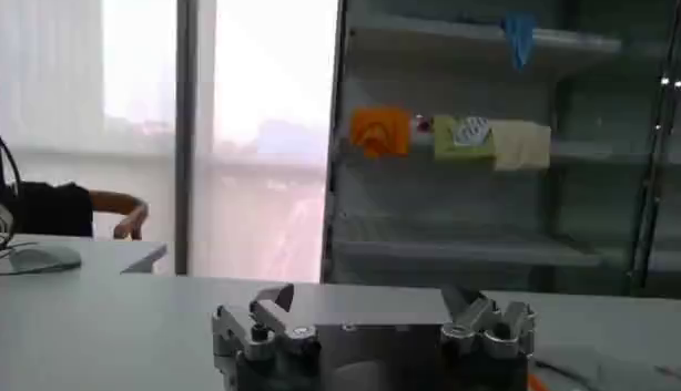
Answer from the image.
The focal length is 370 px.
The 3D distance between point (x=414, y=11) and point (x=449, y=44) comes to 0.358 m.
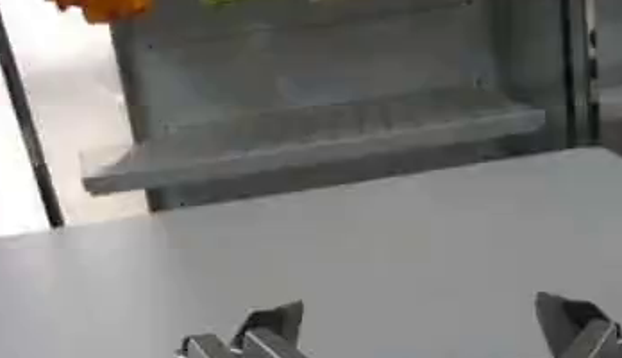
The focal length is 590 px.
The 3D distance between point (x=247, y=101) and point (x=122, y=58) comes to 0.316 m.
